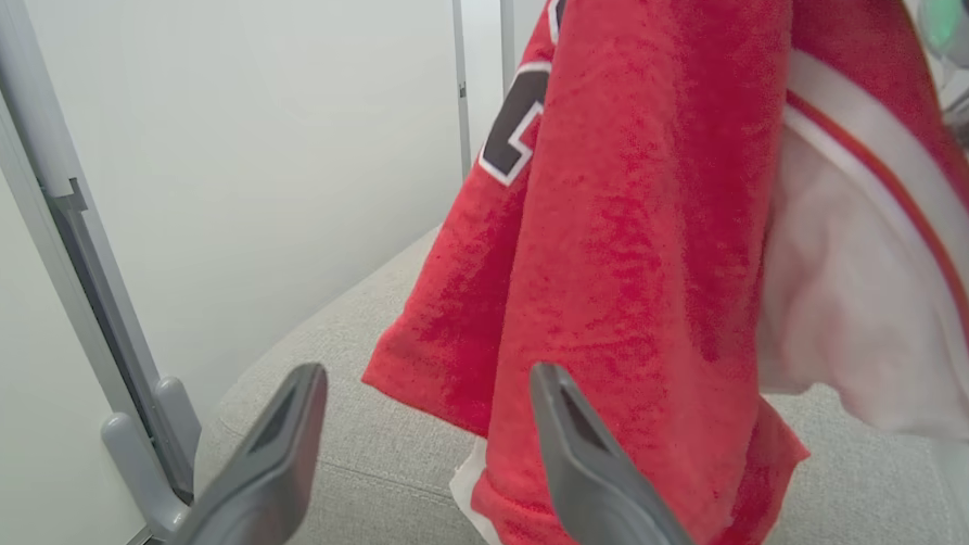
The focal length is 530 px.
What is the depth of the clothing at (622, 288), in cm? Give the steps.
Physical size ~ 17.5 cm
Edge pixels: (409, 404), (938, 118)
Size in the image = sqrt((938 - 409)**2 + (404 - 118)**2) = 601 px
Depth = focal length * physical size / size in the image = 530 * 17.5 / 601 = 15.4 cm
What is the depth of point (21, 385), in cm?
52.1
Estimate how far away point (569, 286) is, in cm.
14.8
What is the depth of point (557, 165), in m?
0.146
